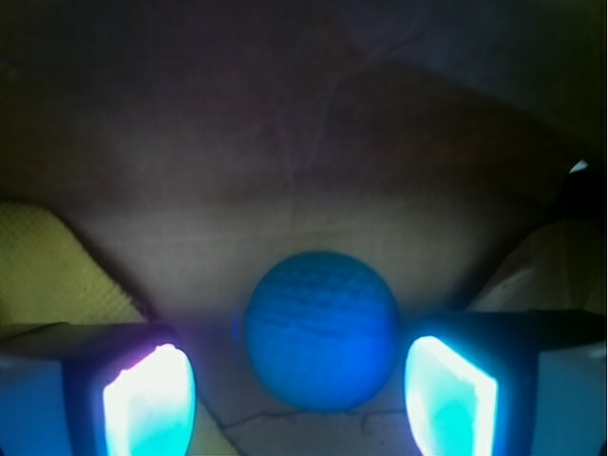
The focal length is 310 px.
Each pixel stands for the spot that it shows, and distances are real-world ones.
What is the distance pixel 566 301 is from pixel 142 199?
13.2cm

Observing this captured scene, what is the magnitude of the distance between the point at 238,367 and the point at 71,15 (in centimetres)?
9.4

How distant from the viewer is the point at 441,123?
3.11 inches

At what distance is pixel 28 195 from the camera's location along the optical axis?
83 mm

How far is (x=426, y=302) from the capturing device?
99mm

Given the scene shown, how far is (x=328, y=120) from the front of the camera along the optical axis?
0.251 feet

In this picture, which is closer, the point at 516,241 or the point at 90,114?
the point at 90,114

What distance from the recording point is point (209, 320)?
9.6 centimetres

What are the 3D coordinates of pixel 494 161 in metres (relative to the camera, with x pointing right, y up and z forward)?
(0.060, 0.021, 0.088)

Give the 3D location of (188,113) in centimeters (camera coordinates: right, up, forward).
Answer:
(-2.3, 2.8, 7.2)

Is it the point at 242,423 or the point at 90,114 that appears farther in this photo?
the point at 242,423

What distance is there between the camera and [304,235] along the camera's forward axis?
0.320 ft

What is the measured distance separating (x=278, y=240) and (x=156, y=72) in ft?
0.180

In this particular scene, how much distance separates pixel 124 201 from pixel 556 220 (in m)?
0.134

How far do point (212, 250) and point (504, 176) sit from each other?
0.301ft

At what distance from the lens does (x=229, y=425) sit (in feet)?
0.311

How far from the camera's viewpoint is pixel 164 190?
0.288 ft

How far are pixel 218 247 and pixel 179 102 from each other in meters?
0.043

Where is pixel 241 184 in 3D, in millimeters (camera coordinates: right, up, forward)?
(-13, 14, 89)

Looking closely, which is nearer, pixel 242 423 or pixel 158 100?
pixel 158 100

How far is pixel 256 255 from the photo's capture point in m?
0.096
